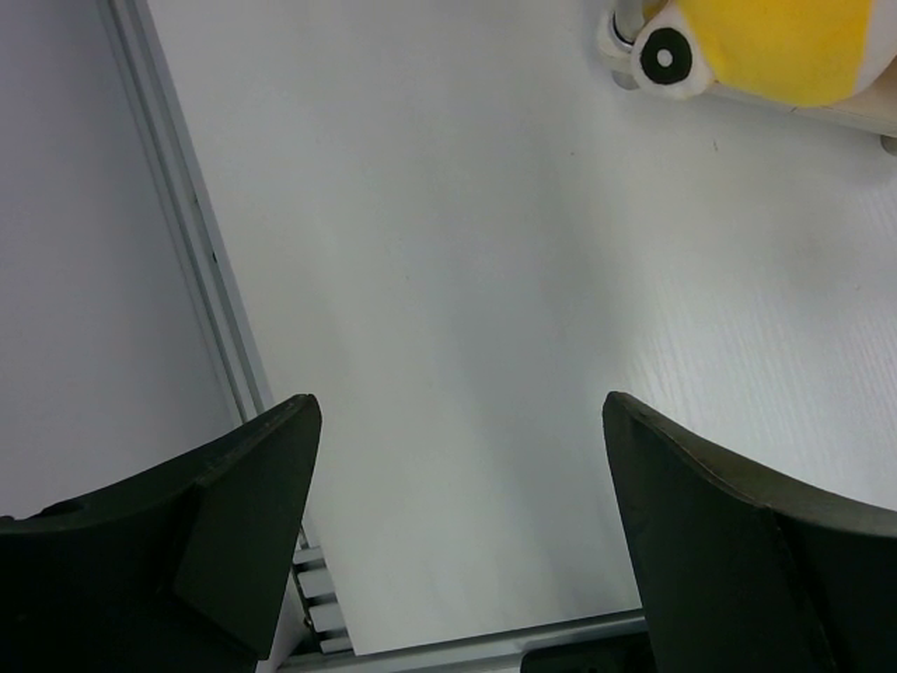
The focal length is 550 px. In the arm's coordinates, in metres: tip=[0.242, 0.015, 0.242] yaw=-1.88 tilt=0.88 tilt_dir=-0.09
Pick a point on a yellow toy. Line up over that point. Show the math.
Yellow toy: pixel (795, 52)
Where the gripper would land: (551, 357)
Gap right in the image ≈ 0.110 m
Gap up in the image ≈ 0.131 m
Image right, in the arm's axes = (cos(yaw), sin(yaw)) = (cos(-1.88), sin(-1.88)) = (-0.304, -0.953)
Image up, in the arm's axes = (-sin(yaw), cos(yaw)) = (0.953, -0.304)
Move = gap right × image right + gap up × image up = 0.110 × (-0.304, -0.953) + 0.131 × (0.953, -0.304) = (0.091, -0.145) m
Goal = tip + move = (0.242, 0.015) + (0.091, -0.145) = (0.333, -0.130) m
Distance to move = √(0.091² + (-0.145)²) = 0.171 m
Lined up to begin with (within 0.02 m)? 0.171 ≥ 0.02, so no
